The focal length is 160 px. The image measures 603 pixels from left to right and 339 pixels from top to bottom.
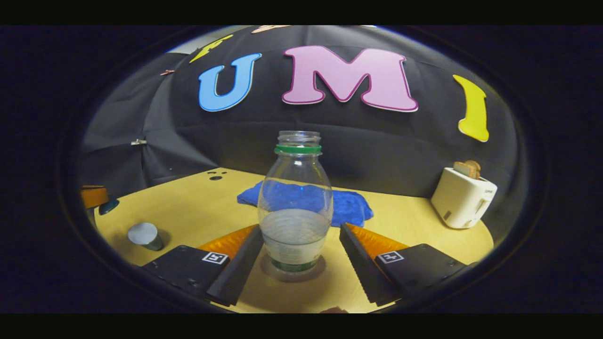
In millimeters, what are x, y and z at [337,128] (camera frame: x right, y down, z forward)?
(116, -185, 420)

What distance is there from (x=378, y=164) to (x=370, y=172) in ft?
0.134

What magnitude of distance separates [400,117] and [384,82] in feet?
0.403

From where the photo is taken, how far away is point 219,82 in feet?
1.443

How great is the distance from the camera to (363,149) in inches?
16.65

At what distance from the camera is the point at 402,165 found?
396mm

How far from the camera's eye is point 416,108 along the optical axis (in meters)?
0.292

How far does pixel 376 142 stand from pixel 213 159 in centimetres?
67.3

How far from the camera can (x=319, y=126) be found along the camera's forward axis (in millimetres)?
437

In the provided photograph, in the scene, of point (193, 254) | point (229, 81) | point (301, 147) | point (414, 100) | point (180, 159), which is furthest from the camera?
point (180, 159)

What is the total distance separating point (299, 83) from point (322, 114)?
13.4 centimetres

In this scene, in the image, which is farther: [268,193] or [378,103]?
[378,103]

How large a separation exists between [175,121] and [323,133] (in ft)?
2.236

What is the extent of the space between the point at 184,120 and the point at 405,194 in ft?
3.174

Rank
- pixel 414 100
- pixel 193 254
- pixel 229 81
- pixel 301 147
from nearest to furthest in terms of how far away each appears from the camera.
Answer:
pixel 193 254
pixel 301 147
pixel 414 100
pixel 229 81

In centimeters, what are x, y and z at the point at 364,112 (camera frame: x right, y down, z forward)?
(18.8, -22.9, 36.3)

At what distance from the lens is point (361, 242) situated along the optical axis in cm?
10.4

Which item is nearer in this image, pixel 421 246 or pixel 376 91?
pixel 421 246

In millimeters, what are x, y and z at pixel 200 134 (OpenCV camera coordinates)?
(-438, -254, 570)

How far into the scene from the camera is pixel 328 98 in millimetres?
380

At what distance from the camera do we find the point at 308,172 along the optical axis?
120 millimetres

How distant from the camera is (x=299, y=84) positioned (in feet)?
1.252

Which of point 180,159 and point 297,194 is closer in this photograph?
point 297,194
